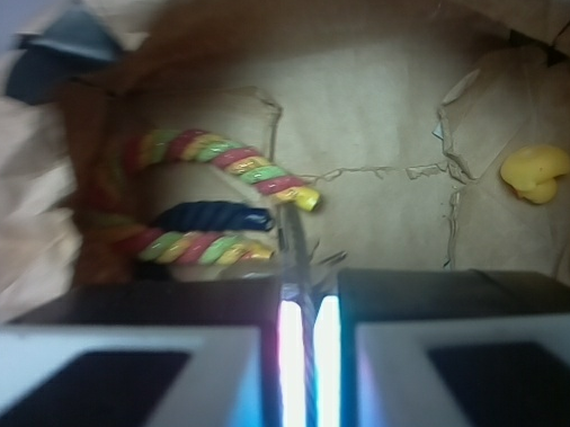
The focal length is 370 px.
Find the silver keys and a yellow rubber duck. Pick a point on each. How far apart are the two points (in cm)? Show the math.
Silver keys: at (297, 236), depth ≈ 21.5 cm
Yellow rubber duck: at (536, 172), depth ≈ 18.2 cm
Offset across the image ≈ 12.6 cm
Depth offset = 21.5 - 18.2 = 3.3 cm
Straight-line distance = √(offset across the image² + depth offset²) = √(12.6² + 3.3²) = 13.0 cm
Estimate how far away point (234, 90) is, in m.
0.22
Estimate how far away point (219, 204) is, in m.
0.21
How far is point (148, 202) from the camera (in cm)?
21.6
